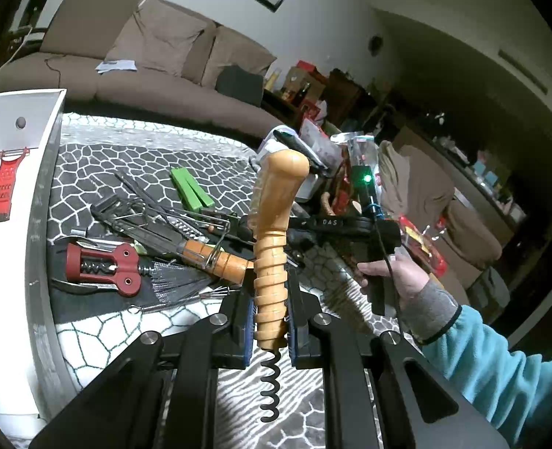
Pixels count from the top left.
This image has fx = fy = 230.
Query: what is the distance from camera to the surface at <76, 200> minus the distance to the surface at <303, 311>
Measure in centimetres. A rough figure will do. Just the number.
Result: 13
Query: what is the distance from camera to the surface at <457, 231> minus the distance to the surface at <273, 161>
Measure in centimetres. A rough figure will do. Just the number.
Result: 118
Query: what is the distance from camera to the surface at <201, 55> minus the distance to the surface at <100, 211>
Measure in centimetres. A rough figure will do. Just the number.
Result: 92
